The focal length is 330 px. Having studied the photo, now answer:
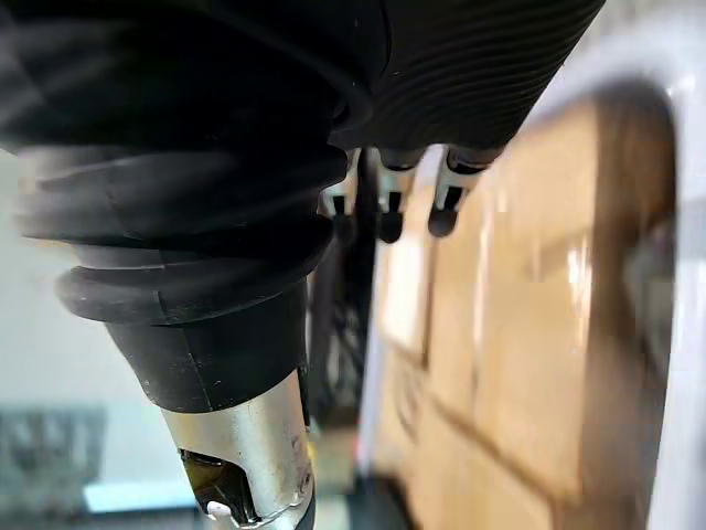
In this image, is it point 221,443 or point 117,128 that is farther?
point 221,443

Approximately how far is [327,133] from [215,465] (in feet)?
0.247

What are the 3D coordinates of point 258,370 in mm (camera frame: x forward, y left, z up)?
(70, 18, -19)

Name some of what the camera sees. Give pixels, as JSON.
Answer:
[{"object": "boxes", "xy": [519, 310]}]

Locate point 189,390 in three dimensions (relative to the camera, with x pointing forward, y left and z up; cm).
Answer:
(6.6, 3.1, -2.2)

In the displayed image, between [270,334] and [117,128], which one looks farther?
[270,334]

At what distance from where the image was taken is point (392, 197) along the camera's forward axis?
150 mm

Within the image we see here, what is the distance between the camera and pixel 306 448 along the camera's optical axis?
0.093 metres

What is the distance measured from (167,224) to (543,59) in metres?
0.074

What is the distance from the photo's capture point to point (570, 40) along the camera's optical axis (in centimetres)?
6.0

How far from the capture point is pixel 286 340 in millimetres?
71

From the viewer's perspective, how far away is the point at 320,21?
4.5cm

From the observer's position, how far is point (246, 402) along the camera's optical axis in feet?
0.236

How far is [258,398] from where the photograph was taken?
0.073 meters

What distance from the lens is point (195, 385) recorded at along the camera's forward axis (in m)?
0.066

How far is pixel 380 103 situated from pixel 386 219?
94mm

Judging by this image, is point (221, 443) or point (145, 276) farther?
point (221, 443)
